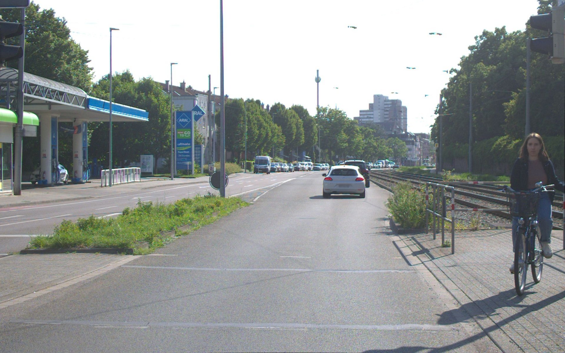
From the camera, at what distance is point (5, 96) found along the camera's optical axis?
5294cm

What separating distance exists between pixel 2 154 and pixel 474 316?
40.2 meters

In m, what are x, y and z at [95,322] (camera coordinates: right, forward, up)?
(-1.74, 9.47, -1.39)

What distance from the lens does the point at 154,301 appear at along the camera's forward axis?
10.8m

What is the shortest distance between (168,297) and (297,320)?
2.09 meters

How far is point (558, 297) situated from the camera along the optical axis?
35.4 feet

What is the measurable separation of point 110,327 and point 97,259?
18.6 feet

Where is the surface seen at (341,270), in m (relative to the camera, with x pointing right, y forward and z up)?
(0.85, 14.02, -1.35)

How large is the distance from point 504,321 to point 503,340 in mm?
935

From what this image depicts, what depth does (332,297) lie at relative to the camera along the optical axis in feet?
36.9

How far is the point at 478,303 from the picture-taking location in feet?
35.0

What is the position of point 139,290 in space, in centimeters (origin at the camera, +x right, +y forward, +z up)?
(-162, 1162, -135)

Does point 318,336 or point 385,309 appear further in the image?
point 385,309

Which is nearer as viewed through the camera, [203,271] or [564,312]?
[564,312]

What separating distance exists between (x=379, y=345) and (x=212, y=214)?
53.8ft

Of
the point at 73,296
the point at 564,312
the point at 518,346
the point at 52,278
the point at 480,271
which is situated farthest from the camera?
the point at 480,271

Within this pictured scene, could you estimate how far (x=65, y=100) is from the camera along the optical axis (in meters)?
56.9

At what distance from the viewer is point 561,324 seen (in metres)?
9.17

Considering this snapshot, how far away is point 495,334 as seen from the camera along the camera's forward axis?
8854 millimetres

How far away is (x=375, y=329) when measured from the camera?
9210 millimetres

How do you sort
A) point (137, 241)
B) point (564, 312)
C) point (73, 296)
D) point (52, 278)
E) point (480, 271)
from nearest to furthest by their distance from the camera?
point (564, 312) → point (73, 296) → point (52, 278) → point (480, 271) → point (137, 241)

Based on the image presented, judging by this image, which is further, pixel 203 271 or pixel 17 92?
pixel 17 92

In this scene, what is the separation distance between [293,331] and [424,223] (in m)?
12.3
